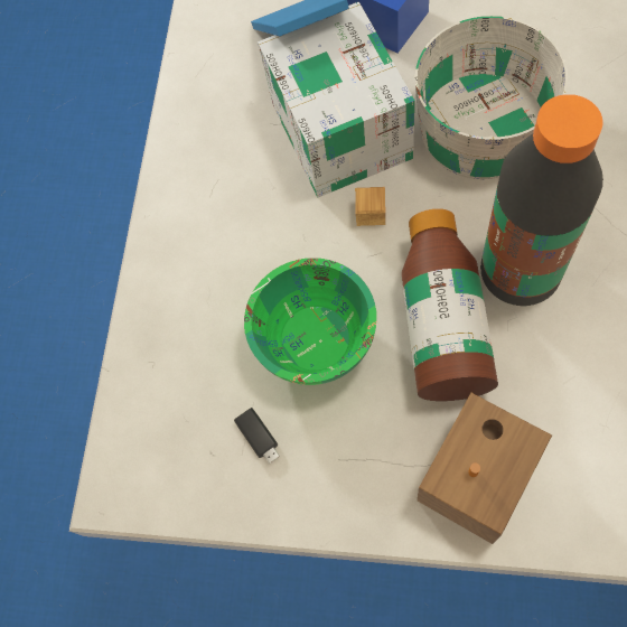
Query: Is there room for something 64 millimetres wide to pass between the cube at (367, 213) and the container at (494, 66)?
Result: No
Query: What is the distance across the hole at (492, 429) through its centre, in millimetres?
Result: 12 millimetres
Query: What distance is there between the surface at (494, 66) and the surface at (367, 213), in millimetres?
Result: 150 millimetres
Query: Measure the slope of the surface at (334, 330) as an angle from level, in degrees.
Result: 0°
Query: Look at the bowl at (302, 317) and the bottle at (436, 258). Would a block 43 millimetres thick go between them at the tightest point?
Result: No
